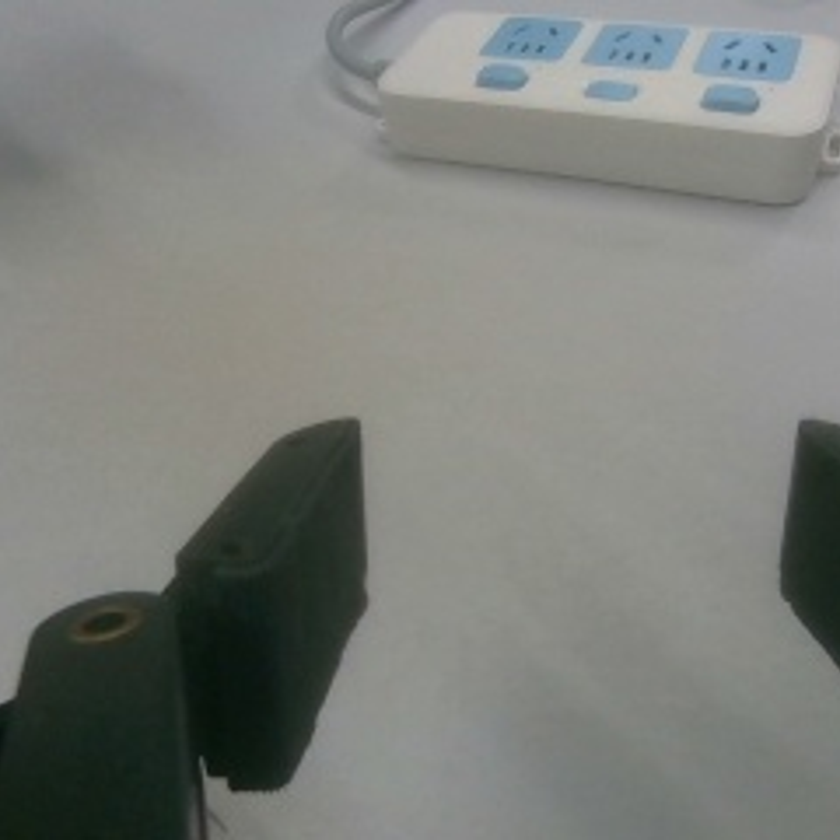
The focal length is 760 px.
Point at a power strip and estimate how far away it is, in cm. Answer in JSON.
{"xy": [666, 106], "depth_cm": 26.0}
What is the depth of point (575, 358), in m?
0.232
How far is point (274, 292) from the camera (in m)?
0.266
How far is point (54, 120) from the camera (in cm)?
36.1
